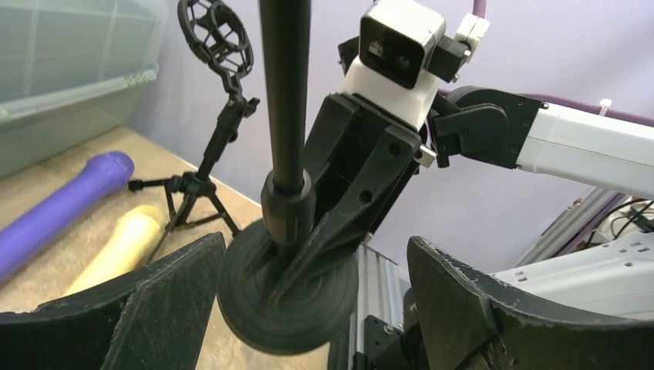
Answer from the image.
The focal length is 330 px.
Q: Which of the handle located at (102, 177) or the cream plastic microphone leaves more empty space between itself and the bottom of the image?
A: The handle.
Q: Scanning sideways across the image, starting from which edge, right or left, would the cream plastic microphone turn up sooner?
A: Left.
Q: Seen from the wrist camera, if a straight sideways move brings the gripper against the cream plastic microphone, which side of the cream plastic microphone, right or left, gets touched?
A: Right.
